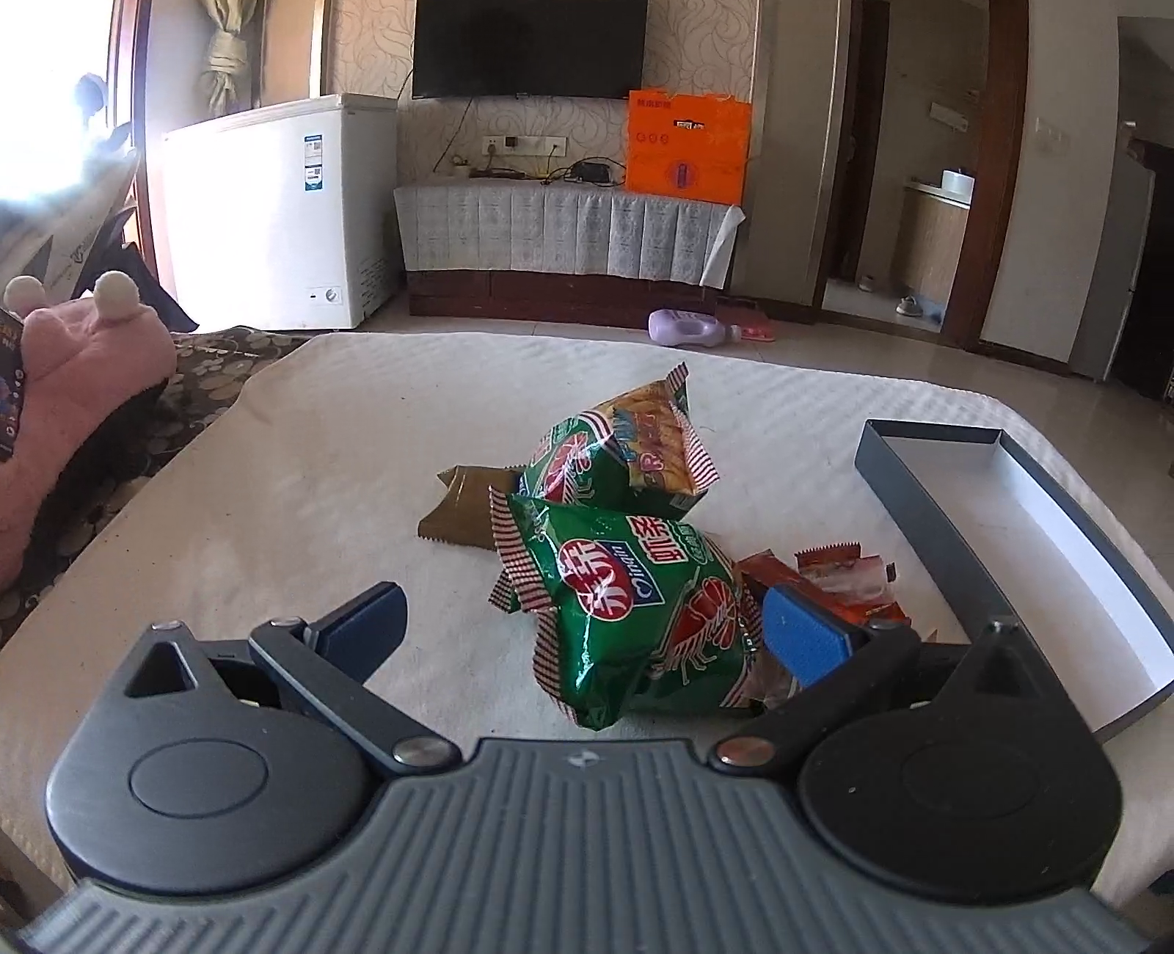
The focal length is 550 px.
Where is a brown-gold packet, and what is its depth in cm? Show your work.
Position in the image: (458, 518)
Edges: (461, 544), (475, 466)
Size in the image = √((475 − 461)² + (544 − 466)²) = 79 px
Physical size ≈ 4.9 cm
Depth = focal length × physical size ÷ size in the image = 550 × 4.9 ÷ 79 = 34.1 cm
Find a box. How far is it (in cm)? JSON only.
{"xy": [687, 144], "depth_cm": 157.5}
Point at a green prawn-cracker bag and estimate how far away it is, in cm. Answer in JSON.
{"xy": [646, 614], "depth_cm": 19.9}
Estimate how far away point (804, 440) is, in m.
0.458
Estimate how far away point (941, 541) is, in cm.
30.3
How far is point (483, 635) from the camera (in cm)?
26.8
